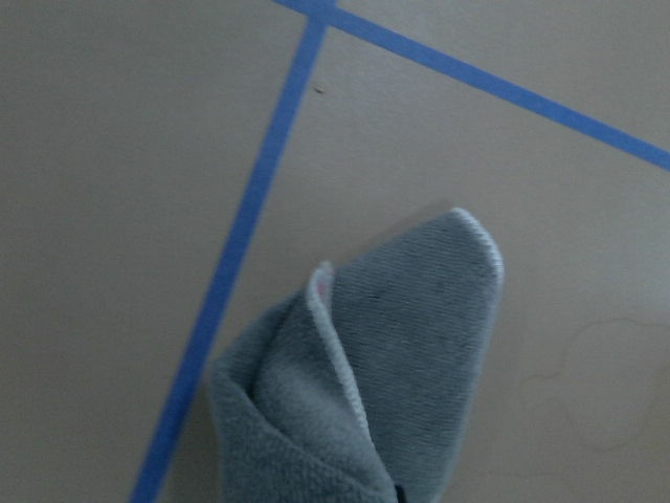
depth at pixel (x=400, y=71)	23.9 centimeters
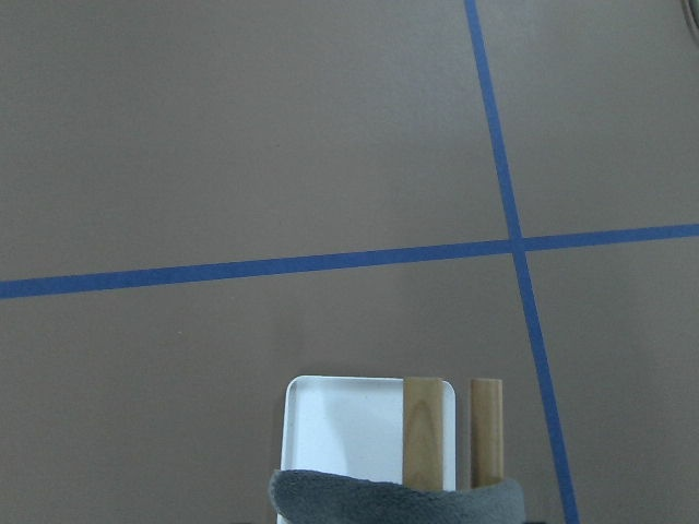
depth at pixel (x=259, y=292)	31.4 centimeters
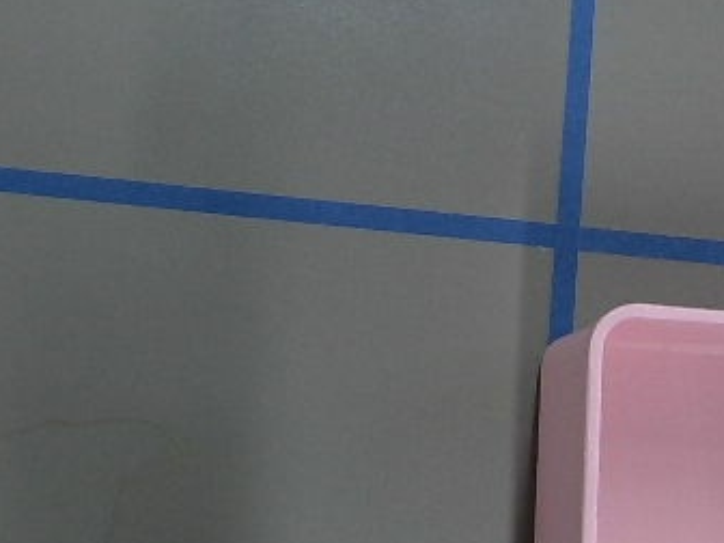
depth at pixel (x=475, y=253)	41.1 centimeters
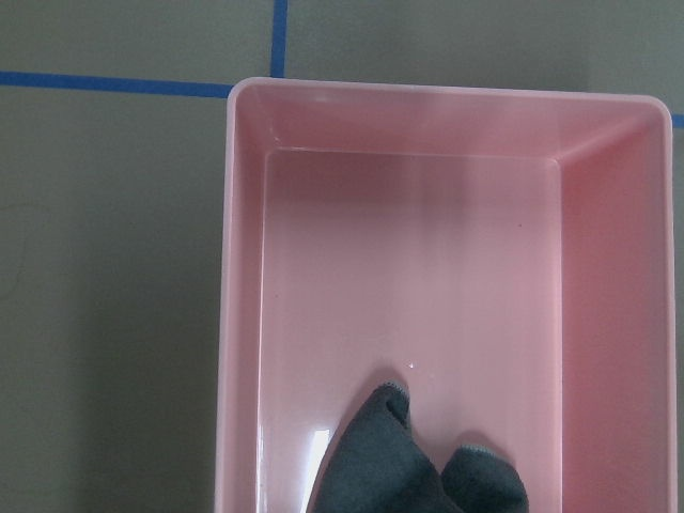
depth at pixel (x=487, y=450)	35.3 centimeters
